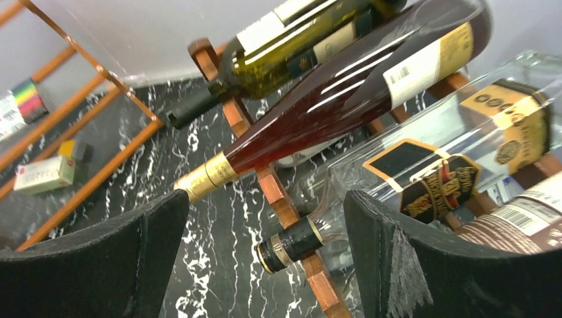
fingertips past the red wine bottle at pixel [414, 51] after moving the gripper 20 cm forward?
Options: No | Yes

Yes

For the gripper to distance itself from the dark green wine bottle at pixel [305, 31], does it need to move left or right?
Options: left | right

left

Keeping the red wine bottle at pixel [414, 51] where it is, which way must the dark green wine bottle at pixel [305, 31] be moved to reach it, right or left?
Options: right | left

right

